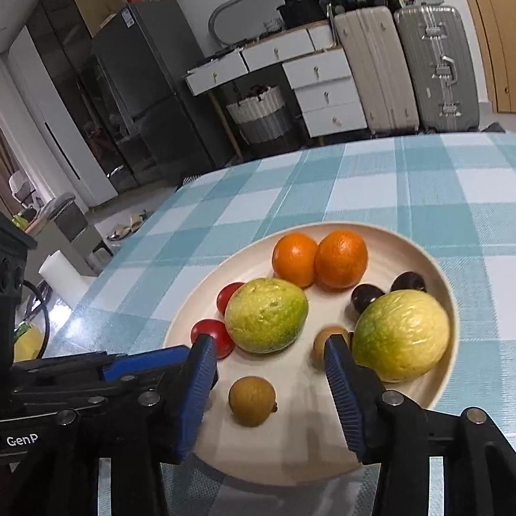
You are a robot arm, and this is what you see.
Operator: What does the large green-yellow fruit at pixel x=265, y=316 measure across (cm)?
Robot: 4.9 cm
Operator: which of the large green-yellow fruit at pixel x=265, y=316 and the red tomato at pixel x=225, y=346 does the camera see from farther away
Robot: the red tomato
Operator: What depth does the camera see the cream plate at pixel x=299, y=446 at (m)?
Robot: 0.144 m
